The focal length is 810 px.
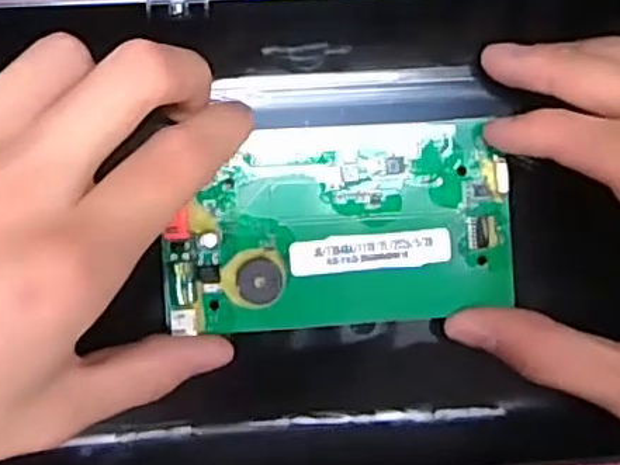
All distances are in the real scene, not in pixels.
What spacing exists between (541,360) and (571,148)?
0.063 metres

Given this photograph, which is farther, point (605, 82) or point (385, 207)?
point (385, 207)

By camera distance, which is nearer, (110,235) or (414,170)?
(110,235)

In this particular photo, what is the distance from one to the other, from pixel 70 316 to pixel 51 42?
0.236 feet

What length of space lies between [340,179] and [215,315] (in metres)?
0.056

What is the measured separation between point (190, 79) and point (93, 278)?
2.40 inches

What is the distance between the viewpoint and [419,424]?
26.1 centimetres

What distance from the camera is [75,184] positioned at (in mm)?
183

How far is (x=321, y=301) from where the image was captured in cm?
25.1

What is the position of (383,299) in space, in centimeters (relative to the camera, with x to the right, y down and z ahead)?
(2.2, 2.1, 25.4)

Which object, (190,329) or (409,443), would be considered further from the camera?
(409,443)

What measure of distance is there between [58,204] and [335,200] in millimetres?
94

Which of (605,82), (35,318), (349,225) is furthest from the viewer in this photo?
(349,225)

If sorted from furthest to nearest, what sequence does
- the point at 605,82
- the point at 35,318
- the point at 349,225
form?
the point at 349,225
the point at 605,82
the point at 35,318

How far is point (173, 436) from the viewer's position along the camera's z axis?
0.252 m

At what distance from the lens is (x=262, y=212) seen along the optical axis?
244 millimetres

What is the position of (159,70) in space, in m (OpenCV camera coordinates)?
(-0.037, -0.040, 0.195)

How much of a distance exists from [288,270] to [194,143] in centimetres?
5.8

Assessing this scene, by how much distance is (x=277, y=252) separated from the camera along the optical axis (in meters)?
0.246

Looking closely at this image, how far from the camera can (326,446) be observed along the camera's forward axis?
26.3 centimetres

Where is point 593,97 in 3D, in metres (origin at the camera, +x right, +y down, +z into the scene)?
(0.078, -0.037, 0.228)

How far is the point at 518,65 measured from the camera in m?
0.243

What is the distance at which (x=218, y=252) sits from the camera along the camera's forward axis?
0.801 ft
